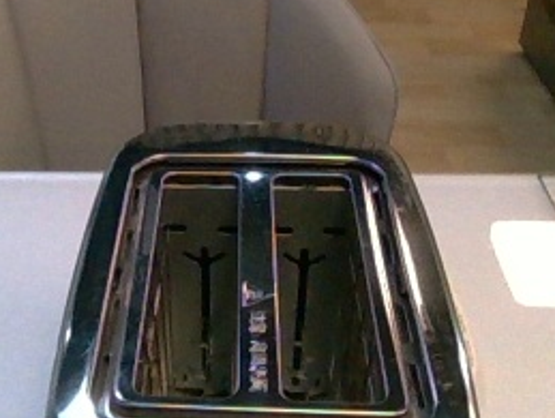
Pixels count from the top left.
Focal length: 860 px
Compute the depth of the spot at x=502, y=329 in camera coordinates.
62.1 centimetres
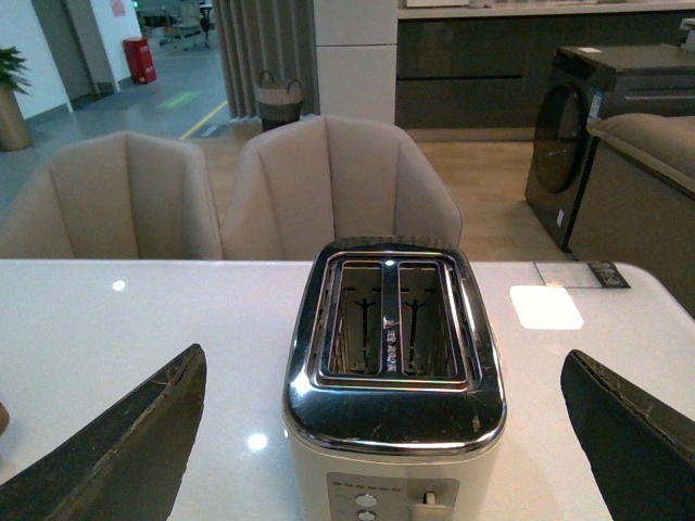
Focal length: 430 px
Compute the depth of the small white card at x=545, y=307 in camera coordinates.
64.9 centimetres
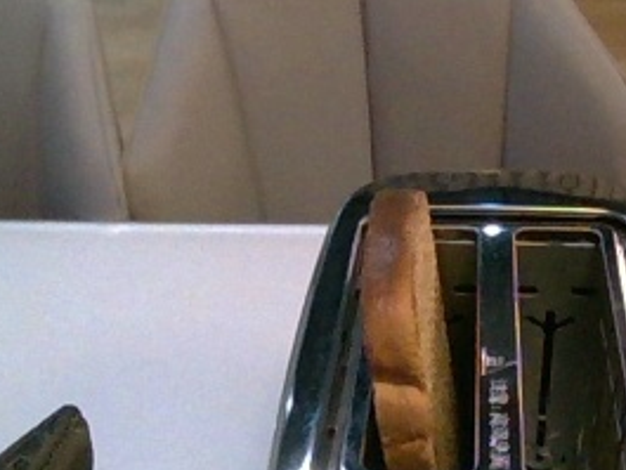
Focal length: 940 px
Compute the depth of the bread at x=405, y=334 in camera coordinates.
30.7 centimetres
